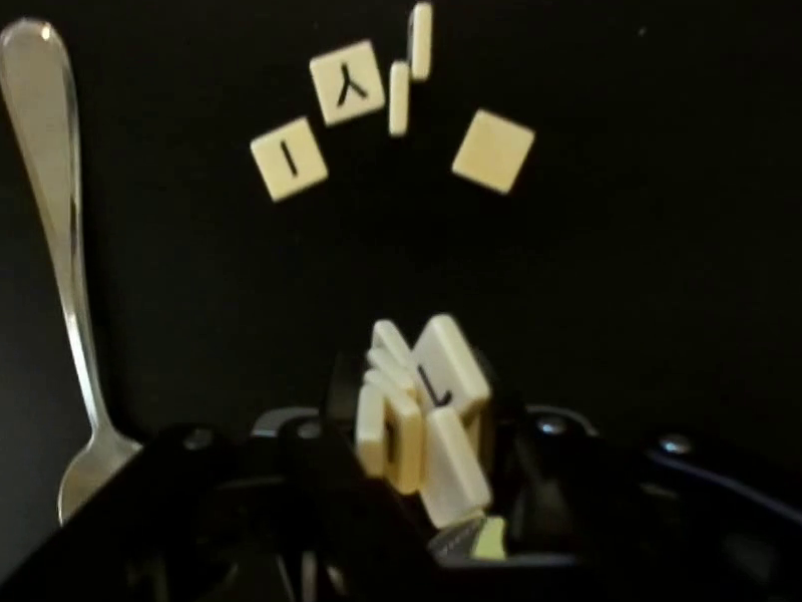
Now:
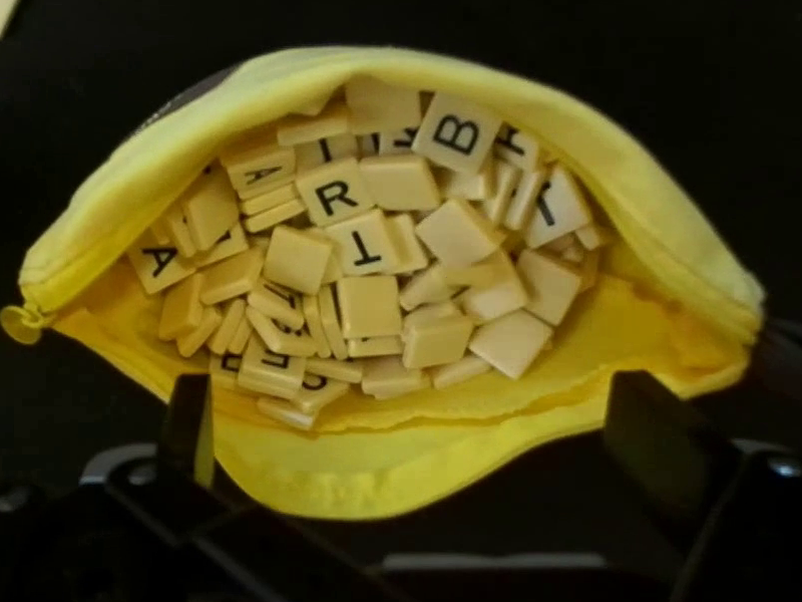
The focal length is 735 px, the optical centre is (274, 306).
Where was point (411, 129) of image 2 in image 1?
hidden
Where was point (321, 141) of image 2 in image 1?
hidden
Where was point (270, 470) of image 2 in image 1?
out of view
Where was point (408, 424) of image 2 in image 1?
out of view
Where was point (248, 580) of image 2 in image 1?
on the gripper
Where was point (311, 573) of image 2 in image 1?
on the gripper
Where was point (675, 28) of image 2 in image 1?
out of view
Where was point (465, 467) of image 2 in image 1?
out of view
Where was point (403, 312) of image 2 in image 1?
out of view
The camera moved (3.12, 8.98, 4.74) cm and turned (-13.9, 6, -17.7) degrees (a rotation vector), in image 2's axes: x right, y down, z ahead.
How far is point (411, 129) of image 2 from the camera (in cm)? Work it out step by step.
In image 1: hidden, so can't triangulate
Depth ~ 19.3 cm
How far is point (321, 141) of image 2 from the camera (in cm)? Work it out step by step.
In image 1: hidden, so can't triangulate
Depth ~ 19.8 cm
